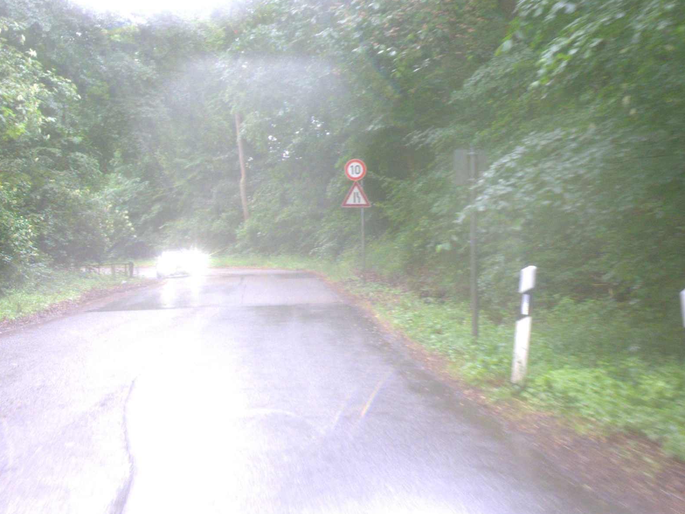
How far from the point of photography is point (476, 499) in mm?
8703

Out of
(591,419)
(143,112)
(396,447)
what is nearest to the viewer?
(396,447)

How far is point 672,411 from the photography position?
1305 centimetres

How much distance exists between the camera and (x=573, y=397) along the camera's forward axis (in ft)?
41.7

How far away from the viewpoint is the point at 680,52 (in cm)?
1831

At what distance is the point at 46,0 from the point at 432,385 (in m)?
27.5

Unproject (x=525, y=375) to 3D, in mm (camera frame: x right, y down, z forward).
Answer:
(1766, 1140, 14484)

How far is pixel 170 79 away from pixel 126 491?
58721 mm

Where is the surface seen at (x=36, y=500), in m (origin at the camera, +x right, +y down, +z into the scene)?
(-1.75, 1.38, 8.55)

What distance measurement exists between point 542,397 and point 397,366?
4.36 metres

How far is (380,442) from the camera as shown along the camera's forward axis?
1095cm

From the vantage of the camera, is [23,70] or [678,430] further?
[23,70]

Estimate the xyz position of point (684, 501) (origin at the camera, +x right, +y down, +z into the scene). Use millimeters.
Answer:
(1934, 1376, 8482)

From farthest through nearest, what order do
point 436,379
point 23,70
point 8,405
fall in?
point 23,70 → point 436,379 → point 8,405

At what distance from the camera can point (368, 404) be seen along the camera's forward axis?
13.6m

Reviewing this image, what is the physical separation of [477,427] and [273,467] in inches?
107

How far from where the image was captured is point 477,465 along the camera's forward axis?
9.73 metres

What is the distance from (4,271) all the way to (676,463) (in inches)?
1234

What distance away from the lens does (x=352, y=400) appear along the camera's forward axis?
13822mm

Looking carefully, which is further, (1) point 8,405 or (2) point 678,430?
(1) point 8,405

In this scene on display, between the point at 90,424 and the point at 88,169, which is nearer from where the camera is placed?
the point at 90,424

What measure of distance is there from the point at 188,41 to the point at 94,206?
21567mm

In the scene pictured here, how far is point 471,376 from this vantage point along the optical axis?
51.4 feet
